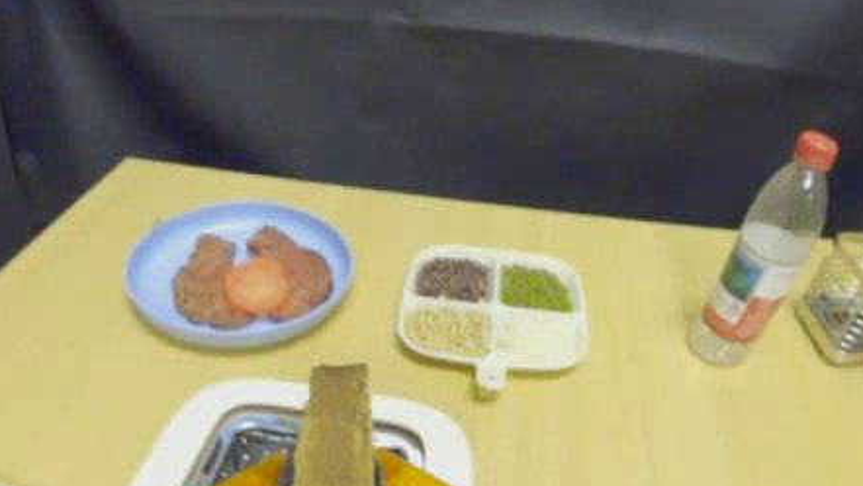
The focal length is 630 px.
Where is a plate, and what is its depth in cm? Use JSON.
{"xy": [239, 216], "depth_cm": 62.5}
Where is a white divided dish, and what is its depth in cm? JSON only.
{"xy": [527, 338], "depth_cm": 49.2}
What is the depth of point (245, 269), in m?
0.538
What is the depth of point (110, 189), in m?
0.724
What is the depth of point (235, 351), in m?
0.479
